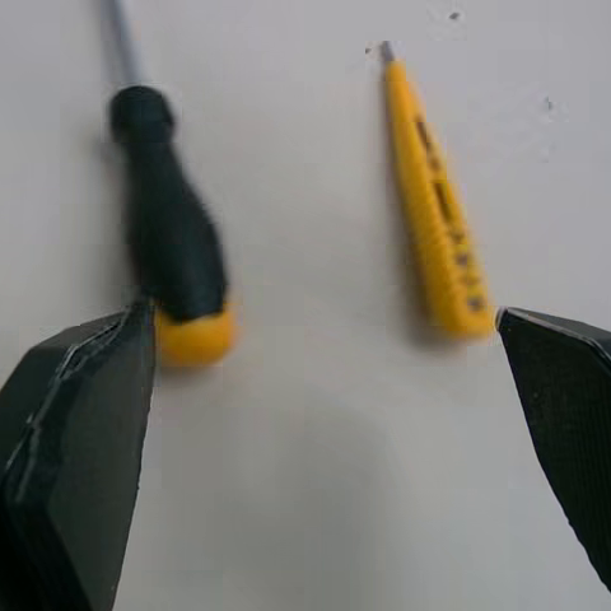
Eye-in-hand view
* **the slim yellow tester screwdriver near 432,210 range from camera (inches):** 6
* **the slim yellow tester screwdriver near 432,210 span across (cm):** 2
